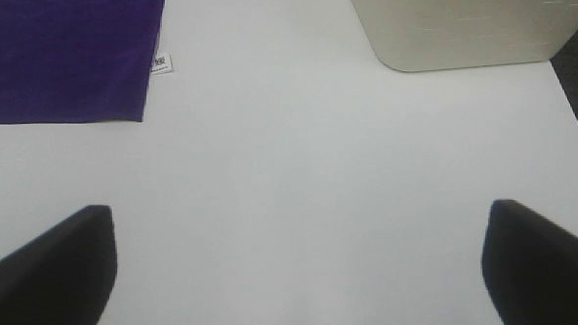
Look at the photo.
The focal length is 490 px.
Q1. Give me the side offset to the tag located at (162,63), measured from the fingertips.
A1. 0.118 m to the left or so.

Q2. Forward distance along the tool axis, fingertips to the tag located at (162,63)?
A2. 0.339 m forward.

